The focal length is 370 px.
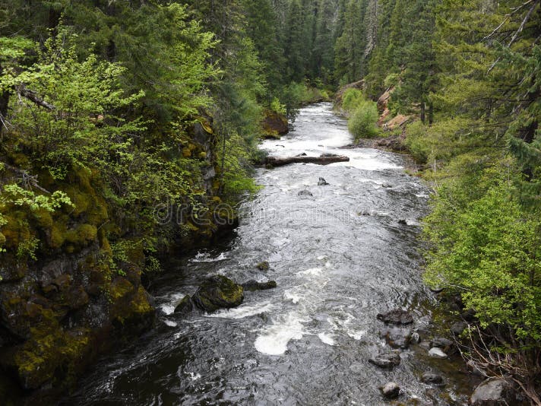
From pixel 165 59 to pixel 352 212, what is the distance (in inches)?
536

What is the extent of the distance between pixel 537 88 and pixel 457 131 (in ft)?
14.8

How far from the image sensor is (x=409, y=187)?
2743 centimetres

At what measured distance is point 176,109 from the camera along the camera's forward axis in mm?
16715

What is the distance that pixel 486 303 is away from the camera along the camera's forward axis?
380 inches

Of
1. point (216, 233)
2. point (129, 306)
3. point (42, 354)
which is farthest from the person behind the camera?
point (216, 233)

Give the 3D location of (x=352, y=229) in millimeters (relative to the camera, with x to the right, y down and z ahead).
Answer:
(4510, 1475, 20413)

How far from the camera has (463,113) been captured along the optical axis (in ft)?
61.5

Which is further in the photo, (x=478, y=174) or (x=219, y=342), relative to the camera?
(x=478, y=174)

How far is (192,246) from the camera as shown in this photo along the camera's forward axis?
57.7 ft

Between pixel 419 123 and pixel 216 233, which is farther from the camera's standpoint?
pixel 419 123

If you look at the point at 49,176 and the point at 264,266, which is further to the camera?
the point at 264,266

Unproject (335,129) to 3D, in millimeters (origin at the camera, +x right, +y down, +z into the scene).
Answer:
(8798, -9938, 50511)

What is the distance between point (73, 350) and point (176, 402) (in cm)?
293

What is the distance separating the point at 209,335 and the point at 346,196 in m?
15.9

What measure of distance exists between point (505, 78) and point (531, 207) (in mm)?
8035

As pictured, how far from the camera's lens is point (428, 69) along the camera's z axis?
38.1m

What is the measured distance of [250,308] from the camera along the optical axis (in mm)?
13549

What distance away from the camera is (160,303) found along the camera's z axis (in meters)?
13.4

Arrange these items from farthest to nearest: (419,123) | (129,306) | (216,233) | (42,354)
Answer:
(419,123)
(216,233)
(129,306)
(42,354)

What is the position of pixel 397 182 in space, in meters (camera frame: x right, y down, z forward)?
(9.63, -1.54, 28.42)

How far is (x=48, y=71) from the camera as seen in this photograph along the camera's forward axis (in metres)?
8.72

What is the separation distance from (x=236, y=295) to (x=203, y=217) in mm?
5491
